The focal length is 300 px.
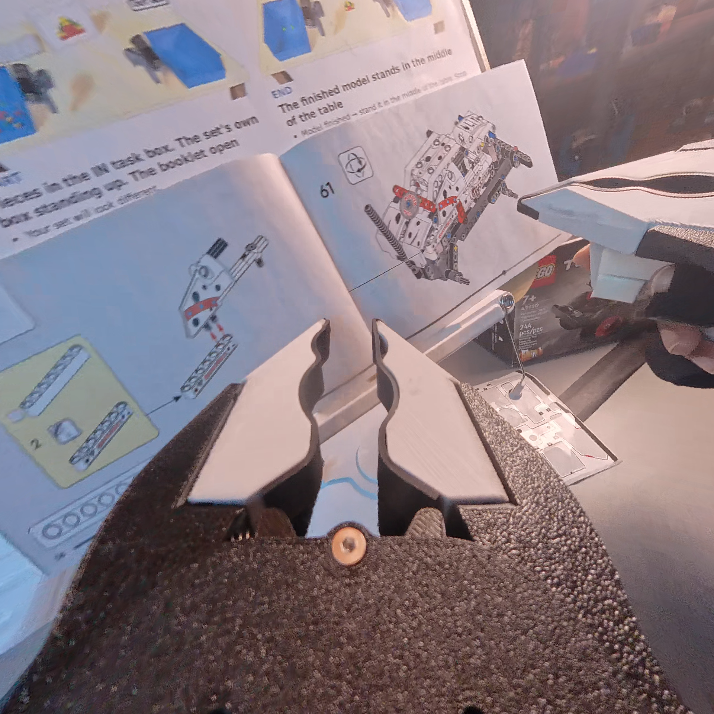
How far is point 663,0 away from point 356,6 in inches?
15.71

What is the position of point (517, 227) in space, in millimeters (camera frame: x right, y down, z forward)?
(112, -91, 209)

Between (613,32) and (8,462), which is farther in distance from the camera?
(613,32)

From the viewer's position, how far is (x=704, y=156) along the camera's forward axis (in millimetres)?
137

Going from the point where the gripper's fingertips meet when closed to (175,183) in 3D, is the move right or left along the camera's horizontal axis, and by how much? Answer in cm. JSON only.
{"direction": "left", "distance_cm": 8.2}

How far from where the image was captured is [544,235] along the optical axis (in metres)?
0.222

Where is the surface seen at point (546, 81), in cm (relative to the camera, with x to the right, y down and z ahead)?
(22.9, -33.2, 36.1)

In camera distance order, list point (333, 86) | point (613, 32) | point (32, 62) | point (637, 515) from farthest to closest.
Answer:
point (613, 32)
point (637, 515)
point (333, 86)
point (32, 62)

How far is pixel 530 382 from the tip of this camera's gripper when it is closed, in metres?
0.268

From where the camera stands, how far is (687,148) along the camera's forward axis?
0.144 m

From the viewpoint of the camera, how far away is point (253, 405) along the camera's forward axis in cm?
8.7

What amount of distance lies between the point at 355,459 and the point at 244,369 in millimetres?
206

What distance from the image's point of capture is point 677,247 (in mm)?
121

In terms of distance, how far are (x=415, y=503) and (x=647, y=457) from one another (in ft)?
0.996

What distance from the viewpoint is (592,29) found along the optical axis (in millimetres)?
328

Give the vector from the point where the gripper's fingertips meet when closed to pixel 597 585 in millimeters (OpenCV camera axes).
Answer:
(41, 53, -102)

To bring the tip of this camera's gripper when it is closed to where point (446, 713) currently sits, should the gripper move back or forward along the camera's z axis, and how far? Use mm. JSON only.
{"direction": "back", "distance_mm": 116}

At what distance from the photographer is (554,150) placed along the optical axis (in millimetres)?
419

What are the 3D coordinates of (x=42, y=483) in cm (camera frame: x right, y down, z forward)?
(-13.9, 5.6, 13.2)

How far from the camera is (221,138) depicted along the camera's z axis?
146 mm

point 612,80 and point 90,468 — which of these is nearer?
point 90,468

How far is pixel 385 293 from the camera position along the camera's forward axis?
174 mm

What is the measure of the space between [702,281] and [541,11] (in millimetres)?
377

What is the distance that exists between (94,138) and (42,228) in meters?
0.045

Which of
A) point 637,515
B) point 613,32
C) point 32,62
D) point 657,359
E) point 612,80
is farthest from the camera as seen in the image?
point 612,80
